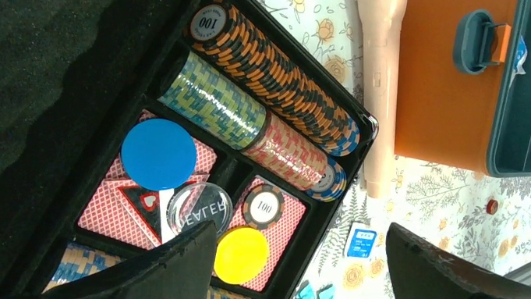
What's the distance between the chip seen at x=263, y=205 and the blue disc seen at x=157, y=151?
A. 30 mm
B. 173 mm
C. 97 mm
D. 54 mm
C. 97 mm
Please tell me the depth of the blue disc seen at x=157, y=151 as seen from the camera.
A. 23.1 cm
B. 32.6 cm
A. 23.1 cm
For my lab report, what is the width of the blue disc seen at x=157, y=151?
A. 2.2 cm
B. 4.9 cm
B. 4.9 cm
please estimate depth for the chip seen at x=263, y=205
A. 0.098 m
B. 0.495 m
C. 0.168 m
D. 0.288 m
D. 0.288 m
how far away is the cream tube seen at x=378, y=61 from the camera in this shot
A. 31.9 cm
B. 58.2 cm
A. 31.9 cm
